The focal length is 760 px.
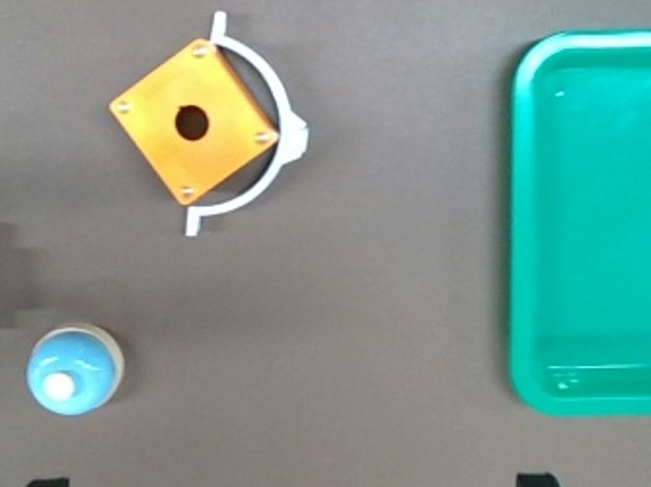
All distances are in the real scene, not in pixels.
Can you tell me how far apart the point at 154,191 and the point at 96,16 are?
4.94 inches

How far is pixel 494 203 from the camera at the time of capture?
0.527 m

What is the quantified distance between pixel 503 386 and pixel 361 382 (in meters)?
0.104

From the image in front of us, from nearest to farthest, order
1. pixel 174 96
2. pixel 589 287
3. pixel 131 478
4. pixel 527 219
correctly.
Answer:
pixel 174 96
pixel 527 219
pixel 589 287
pixel 131 478

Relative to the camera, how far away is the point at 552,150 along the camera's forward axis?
0.518 meters

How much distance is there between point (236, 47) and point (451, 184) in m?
0.173

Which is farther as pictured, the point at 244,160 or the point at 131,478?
the point at 131,478

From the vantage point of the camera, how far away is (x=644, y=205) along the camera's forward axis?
52.3cm

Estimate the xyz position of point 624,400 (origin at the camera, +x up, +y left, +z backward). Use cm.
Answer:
(-10.9, -20.9, -52.3)

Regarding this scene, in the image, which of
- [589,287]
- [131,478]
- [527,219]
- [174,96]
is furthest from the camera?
[131,478]

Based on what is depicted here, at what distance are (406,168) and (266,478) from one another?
0.255 m

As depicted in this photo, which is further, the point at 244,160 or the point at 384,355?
the point at 384,355

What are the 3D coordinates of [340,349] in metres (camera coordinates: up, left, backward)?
(-0.077, -0.011, -0.552)

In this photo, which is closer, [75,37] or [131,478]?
[75,37]

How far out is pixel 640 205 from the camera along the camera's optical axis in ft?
1.715

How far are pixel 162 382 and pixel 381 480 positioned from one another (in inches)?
7.03

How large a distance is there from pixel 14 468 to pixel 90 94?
289 millimetres

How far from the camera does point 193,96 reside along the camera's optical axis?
18.00 inches

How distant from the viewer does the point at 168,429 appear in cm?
56.9

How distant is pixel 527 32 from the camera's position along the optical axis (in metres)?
0.502

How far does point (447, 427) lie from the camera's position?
56.2cm

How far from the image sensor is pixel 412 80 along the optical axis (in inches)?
20.15

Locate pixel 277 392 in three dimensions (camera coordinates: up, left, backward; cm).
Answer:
(-10.9, 3.5, -56.1)
